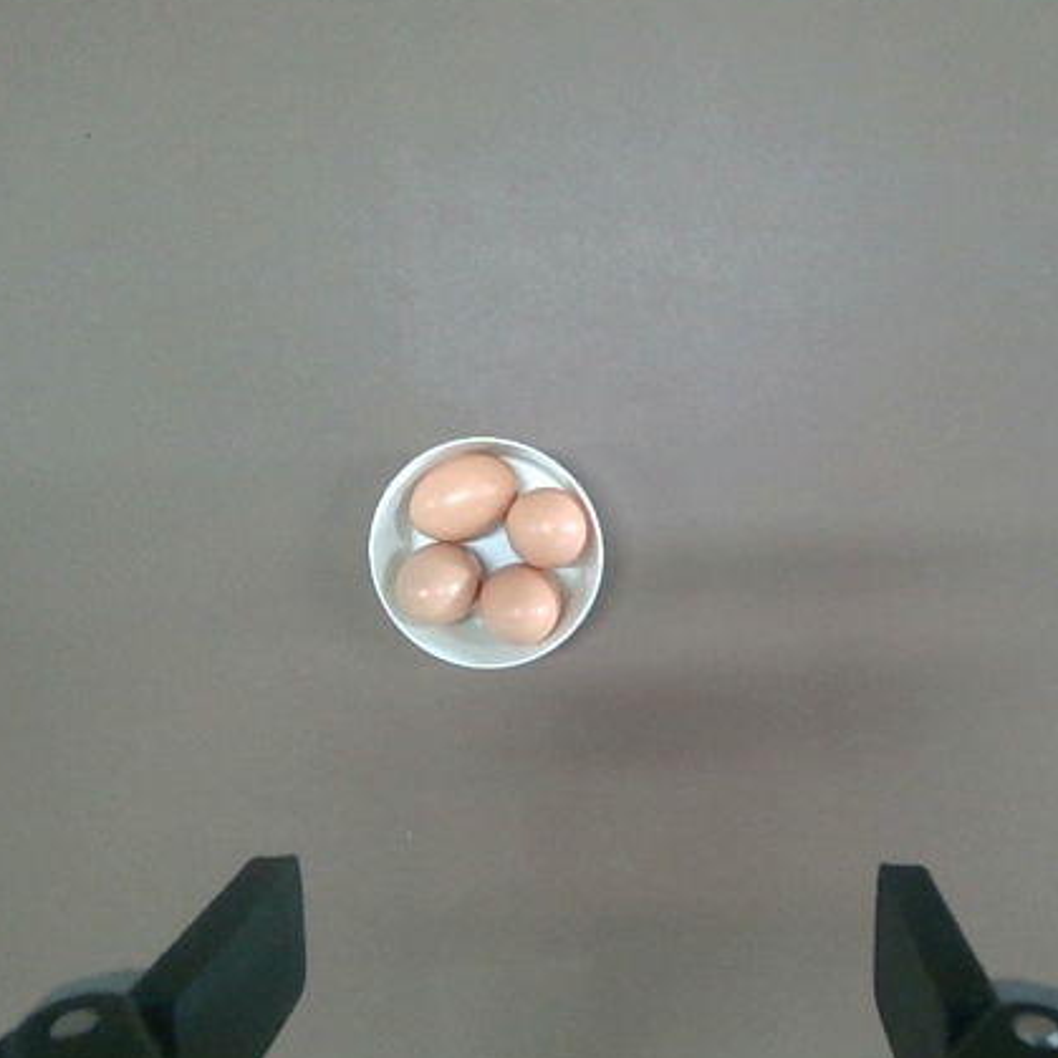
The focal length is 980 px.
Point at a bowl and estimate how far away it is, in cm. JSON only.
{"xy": [463, 642], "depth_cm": 51.0}
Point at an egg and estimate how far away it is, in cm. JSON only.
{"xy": [463, 496], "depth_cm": 49.9}
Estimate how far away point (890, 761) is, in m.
0.564
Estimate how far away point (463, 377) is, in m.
0.530
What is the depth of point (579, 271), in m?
0.522
